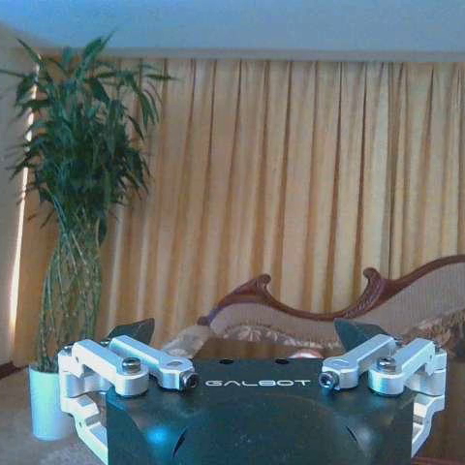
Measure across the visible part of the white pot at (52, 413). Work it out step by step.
Actual span ≈ 34.4 cm
Edge pixels: (49, 373), (54, 439)
Apparent span = √((54 - 49)² + (439 - 373)²) = 66 px
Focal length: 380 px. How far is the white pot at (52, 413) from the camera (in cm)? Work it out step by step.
Distance = focal length · actual span / apparent span = 380 · 34.4 / 66 = 198.1 cm
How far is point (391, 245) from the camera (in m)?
2.498
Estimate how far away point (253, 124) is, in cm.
262.7
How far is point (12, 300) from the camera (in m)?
2.717
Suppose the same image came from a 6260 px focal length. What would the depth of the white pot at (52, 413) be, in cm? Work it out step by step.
Distance = focal length · actual span / apparent span = 6260 · 34.4 / 66 = 3262.8 cm
